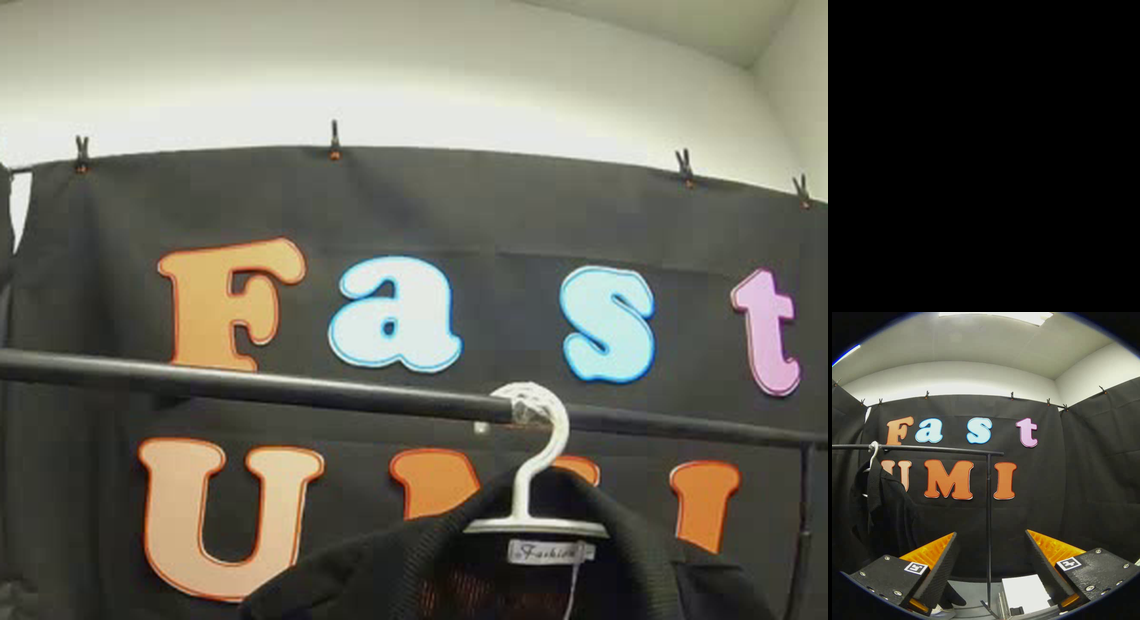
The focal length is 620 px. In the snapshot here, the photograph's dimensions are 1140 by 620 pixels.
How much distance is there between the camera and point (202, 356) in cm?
113.6

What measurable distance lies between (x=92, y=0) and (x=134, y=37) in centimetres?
40.2

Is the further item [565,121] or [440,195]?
[565,121]

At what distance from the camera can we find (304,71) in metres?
2.139

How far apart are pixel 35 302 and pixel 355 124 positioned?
92.3cm

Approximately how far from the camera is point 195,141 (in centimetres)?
141.7

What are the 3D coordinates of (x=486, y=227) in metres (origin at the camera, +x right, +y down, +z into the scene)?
(0.164, -0.200, 1.310)

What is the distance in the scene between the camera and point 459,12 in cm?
246.4

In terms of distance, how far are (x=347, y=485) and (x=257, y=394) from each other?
30.11 inches

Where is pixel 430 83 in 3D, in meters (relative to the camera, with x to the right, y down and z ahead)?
(0.141, -0.979, 2.225)

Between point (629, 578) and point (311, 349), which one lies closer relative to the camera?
point (629, 578)

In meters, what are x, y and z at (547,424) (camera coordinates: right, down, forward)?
(0.091, 0.080, 0.392)

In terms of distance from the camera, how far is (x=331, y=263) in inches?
49.38

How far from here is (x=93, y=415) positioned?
1088 mm

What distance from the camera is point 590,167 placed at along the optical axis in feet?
4.661

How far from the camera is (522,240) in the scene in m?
1.296

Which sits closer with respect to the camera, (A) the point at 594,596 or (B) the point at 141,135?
(A) the point at 594,596

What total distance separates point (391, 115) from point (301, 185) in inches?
14.56

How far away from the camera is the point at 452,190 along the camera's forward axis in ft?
4.451

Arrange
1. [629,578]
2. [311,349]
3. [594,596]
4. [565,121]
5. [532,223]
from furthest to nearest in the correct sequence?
[565,121] > [532,223] > [311,349] > [594,596] > [629,578]

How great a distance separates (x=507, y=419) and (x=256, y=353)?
33.31 inches

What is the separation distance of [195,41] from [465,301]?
1731 mm

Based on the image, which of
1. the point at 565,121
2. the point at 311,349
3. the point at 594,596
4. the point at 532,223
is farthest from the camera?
the point at 565,121
